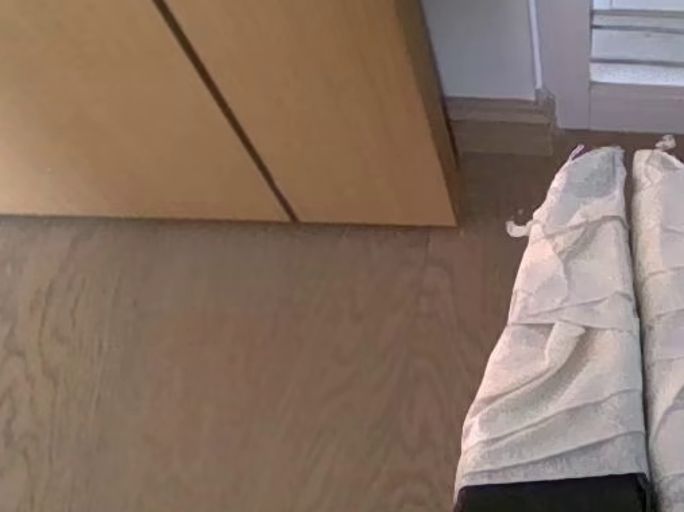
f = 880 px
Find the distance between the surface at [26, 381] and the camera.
89 cm.
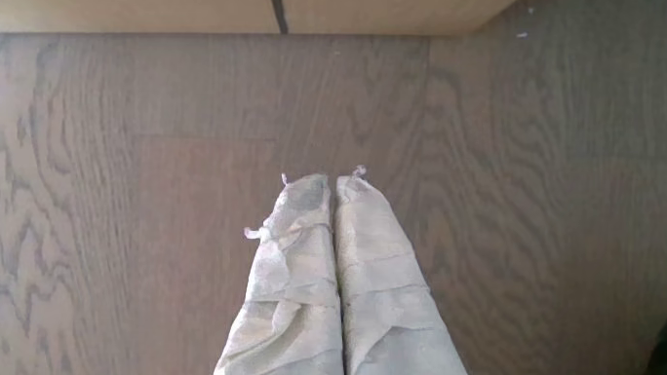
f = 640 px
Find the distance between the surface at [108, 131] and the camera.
58 cm.
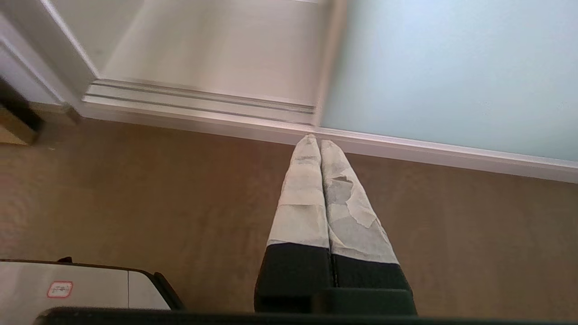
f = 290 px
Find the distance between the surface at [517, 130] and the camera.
75 cm.
